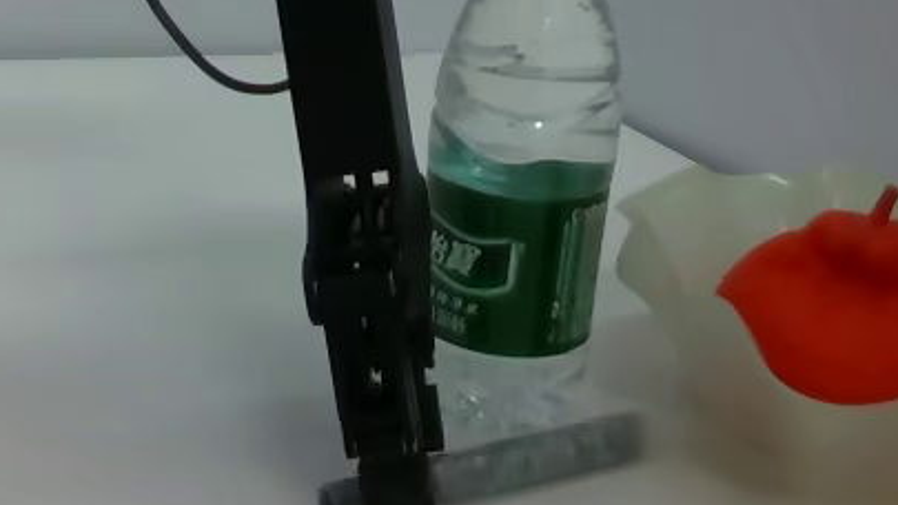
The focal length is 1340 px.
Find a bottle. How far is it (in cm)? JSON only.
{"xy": [524, 145], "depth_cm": 40.3}
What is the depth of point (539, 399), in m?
0.430
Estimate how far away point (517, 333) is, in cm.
41.8
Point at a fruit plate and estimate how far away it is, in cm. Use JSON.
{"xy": [888, 472], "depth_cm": 38.9}
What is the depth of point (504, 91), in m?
0.403
